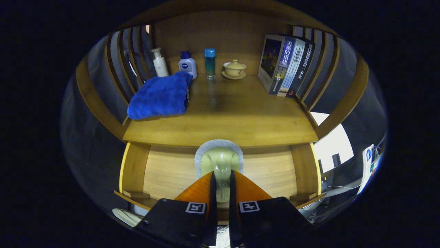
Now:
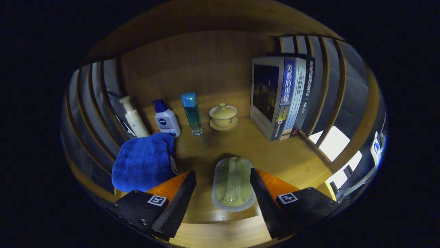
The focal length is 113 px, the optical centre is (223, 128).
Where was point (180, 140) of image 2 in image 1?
[195, 82]
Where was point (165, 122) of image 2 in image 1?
[186, 66]
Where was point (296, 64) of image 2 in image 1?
[296, 42]
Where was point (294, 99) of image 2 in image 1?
[292, 65]
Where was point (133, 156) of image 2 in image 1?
[155, 86]
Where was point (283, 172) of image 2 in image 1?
[273, 116]
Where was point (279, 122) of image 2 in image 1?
[277, 78]
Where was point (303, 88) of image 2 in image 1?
[301, 59]
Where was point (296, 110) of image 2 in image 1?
[293, 74]
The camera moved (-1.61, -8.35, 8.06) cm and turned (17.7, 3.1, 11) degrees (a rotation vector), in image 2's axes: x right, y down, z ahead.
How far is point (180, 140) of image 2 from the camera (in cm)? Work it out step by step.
In image 1: (195, 82)
Lens distortion: too large to triangulate
Estimated depth ≈ 32.1 cm
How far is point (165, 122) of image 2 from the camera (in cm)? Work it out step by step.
In image 1: (186, 66)
Lens distortion: too large to triangulate
Estimated depth ≈ 28.6 cm
